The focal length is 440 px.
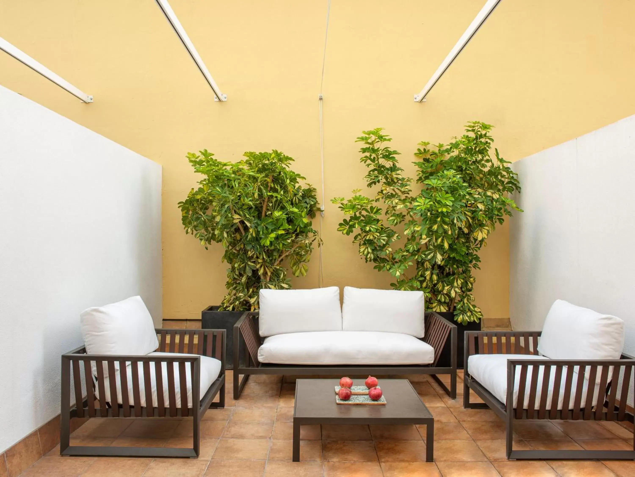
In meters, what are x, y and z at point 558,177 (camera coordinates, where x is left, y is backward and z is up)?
(-2.20, -4.03, 0.55)

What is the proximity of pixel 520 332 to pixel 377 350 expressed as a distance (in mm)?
1165

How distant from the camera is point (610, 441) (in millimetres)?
2982

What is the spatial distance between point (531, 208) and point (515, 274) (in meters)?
0.84

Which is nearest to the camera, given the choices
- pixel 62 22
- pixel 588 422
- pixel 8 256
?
pixel 8 256

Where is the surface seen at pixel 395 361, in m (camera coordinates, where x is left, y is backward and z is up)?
(-0.66, -3.71, -1.03)

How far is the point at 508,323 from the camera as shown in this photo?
5145mm

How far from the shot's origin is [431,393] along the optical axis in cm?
393

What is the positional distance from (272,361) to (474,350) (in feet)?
5.46

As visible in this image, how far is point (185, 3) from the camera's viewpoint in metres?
5.12

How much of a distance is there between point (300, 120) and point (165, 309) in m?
2.71

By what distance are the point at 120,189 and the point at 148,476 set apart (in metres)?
2.49

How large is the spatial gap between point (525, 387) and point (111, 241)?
341 centimetres

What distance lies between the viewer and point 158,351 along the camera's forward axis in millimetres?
4016

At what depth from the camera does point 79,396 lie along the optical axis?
2844mm

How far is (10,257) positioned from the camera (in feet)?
8.41

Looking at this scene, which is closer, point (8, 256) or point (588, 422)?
point (8, 256)

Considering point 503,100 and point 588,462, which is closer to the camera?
point 588,462

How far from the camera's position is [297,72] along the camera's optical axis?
16.9ft

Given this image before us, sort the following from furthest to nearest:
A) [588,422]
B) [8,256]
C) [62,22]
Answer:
[62,22] → [588,422] → [8,256]

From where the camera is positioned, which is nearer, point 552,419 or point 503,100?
point 552,419

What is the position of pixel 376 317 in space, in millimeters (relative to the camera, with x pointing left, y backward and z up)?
(-563, -4191, -746)

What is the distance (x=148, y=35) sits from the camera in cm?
513
